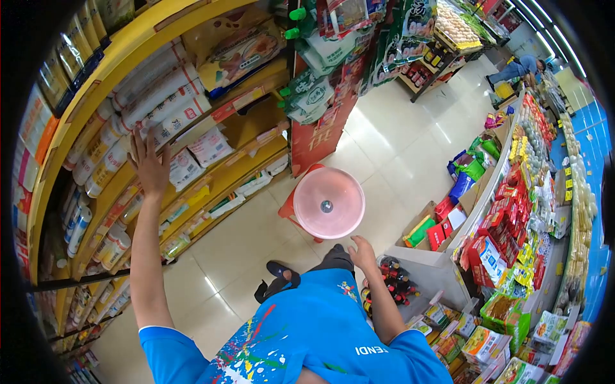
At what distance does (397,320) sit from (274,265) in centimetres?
107.8

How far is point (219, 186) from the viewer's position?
0.91 m

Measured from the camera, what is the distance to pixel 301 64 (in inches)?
15.94

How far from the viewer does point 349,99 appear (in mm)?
840

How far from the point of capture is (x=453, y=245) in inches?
27.95

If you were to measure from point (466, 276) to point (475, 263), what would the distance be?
0.08m

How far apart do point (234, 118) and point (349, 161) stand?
3.482 feet

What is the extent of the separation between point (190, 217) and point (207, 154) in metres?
0.48

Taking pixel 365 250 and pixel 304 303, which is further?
pixel 365 250

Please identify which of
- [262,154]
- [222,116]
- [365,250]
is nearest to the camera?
[222,116]

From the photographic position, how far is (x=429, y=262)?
90.7cm

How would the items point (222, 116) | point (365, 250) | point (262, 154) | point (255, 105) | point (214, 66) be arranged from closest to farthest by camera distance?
1. point (214, 66)
2. point (222, 116)
3. point (365, 250)
4. point (255, 105)
5. point (262, 154)

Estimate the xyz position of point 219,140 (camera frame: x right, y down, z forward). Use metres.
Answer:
(-0.317, -0.197, 0.578)

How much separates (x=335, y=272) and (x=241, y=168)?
2.122ft

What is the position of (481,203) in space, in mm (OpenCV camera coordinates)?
(891, 15, 782)

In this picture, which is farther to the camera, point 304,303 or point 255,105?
point 255,105

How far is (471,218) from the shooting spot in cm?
76.7

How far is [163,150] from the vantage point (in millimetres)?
345

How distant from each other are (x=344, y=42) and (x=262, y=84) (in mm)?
234

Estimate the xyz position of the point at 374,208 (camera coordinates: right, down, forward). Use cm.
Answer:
(47.0, 6.3, 151.8)

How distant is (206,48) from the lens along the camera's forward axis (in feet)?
1.03

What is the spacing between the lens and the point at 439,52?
1.12 meters
